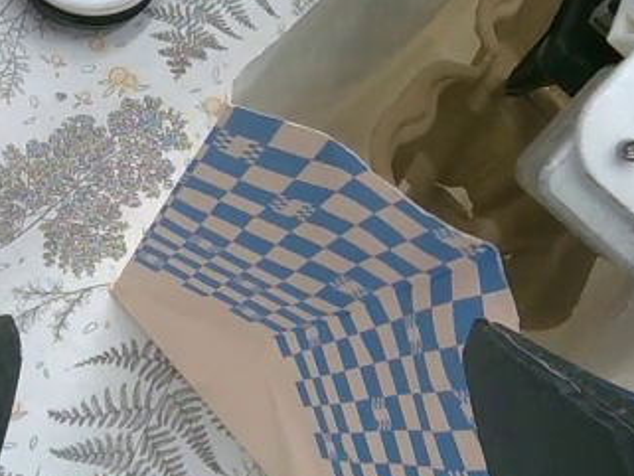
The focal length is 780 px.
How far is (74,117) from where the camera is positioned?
1.466ft

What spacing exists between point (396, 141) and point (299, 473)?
0.189 meters

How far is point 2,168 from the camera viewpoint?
0.427 meters

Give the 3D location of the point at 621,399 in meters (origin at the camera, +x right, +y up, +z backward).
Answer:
(0.040, -0.021, -0.105)

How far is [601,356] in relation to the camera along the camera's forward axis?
267 mm

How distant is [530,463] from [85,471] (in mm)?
334

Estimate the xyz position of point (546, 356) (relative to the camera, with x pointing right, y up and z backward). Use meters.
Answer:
(0.035, -0.018, -0.123)

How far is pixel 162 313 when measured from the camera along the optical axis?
41.0 centimetres

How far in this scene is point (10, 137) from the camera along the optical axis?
0.432m

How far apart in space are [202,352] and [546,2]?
239 millimetres

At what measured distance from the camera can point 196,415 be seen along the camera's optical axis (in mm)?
427

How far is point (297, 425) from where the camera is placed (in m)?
0.401

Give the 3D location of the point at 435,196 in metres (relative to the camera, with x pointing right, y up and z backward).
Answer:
(0.054, 0.019, -0.361)

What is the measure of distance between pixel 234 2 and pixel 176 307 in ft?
0.694

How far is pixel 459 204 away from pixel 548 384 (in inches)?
10.14

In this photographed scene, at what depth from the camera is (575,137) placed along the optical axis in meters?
0.190

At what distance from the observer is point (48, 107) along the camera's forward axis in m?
0.444
